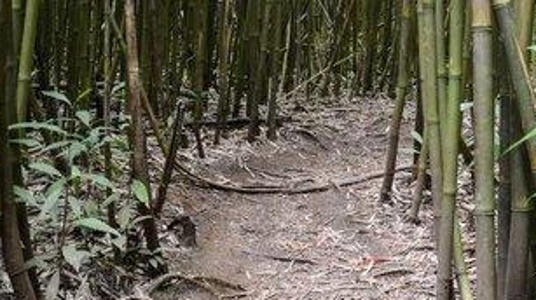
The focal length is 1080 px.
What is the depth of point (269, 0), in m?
5.57
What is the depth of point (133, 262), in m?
3.73
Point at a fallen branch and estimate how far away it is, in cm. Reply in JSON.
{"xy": [280, 187], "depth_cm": 492.7}
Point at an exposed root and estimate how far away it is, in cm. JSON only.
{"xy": [196, 283], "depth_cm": 374.8}
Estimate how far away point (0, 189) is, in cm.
303.7
